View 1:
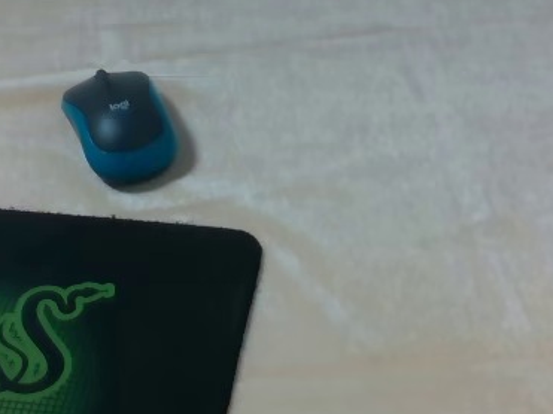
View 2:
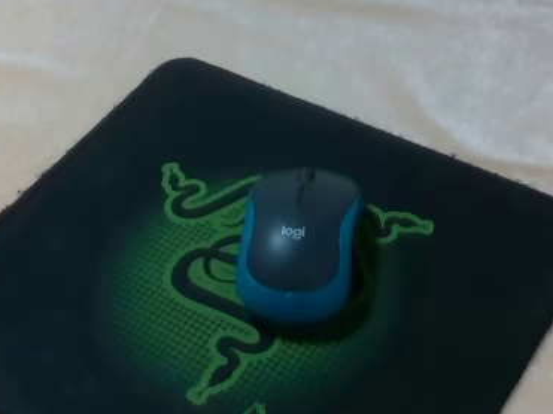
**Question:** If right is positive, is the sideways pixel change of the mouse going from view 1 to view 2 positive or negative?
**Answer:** Positive

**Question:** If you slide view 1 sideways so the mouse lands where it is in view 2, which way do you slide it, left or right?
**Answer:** Right

